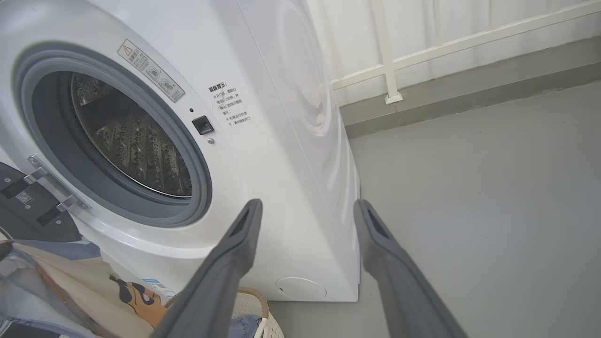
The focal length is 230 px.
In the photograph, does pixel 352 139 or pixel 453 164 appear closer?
pixel 453 164

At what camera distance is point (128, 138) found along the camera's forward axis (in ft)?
1.851

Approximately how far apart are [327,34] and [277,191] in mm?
760

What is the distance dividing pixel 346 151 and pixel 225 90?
0.410 meters

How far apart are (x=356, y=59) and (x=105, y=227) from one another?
911mm

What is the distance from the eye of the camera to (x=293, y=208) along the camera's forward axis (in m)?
0.303

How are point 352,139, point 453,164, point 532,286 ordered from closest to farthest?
point 532,286 < point 453,164 < point 352,139

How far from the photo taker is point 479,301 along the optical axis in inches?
14.80

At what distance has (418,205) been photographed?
0.575 m

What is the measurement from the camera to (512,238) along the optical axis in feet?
1.411

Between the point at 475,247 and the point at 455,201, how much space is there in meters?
0.125

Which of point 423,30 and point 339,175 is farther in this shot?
point 423,30

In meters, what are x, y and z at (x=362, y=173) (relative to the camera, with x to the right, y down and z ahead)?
(0.206, 0.025, 0.756)

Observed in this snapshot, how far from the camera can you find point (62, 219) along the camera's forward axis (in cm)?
39.6

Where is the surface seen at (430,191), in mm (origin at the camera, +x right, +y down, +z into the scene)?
(339, 68, 595)

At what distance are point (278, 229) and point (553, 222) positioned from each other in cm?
52.9

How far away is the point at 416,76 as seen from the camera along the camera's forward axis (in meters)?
0.936

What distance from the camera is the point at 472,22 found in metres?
0.742

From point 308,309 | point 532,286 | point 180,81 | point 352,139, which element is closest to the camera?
point 180,81

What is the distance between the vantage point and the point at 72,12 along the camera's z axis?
0.201 meters

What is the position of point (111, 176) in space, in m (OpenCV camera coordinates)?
(-0.361, 0.021, 0.436)

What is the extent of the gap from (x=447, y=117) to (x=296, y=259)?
0.757 metres

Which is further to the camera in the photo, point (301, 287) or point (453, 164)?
point (453, 164)
